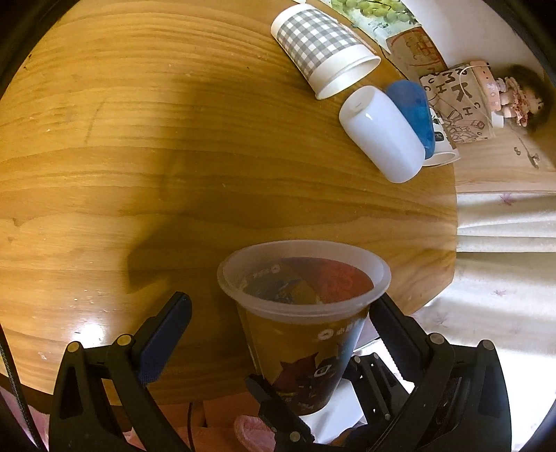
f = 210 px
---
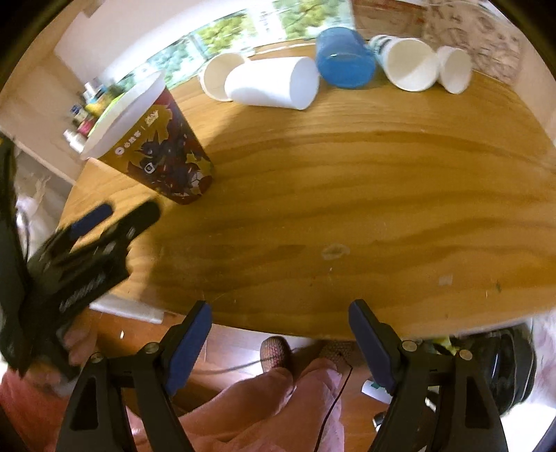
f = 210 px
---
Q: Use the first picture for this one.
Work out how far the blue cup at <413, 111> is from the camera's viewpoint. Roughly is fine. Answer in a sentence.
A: The blue cup at <413, 111> lies at roughly 20 cm from the camera.
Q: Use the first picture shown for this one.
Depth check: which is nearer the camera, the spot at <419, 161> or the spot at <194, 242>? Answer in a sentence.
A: Of the two, the spot at <419, 161> and the spot at <194, 242>, the one nearest the camera is the spot at <194, 242>.
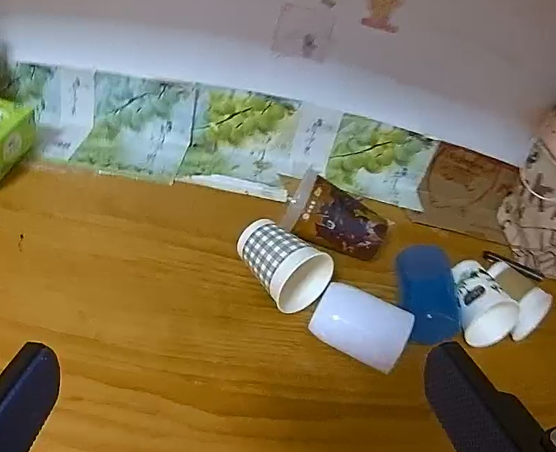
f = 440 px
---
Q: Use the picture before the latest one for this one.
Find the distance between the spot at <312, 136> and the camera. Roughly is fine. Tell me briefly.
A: The depth of the spot at <312, 136> is 19 cm.
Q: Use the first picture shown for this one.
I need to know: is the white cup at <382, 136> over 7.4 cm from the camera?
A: yes
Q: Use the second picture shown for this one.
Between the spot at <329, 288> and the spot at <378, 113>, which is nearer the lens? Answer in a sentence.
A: In the comparison between the spot at <378, 113> and the spot at <329, 288>, the closer to the camera is the spot at <329, 288>.
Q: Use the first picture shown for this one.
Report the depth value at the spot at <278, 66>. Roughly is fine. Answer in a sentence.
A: The photo places the spot at <278, 66> at a depth of 15 cm.
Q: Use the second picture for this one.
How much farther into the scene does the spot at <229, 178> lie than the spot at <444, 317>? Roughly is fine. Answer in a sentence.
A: The extra depth of the spot at <229, 178> over the spot at <444, 317> is 8 cm.
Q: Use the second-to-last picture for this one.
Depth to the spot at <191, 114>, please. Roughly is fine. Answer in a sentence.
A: Seen from the camera, the spot at <191, 114> lies at a depth of 27 cm.
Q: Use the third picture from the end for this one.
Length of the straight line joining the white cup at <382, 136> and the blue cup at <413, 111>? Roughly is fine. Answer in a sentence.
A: The distance of the white cup at <382, 136> from the blue cup at <413, 111> is about 11 cm.
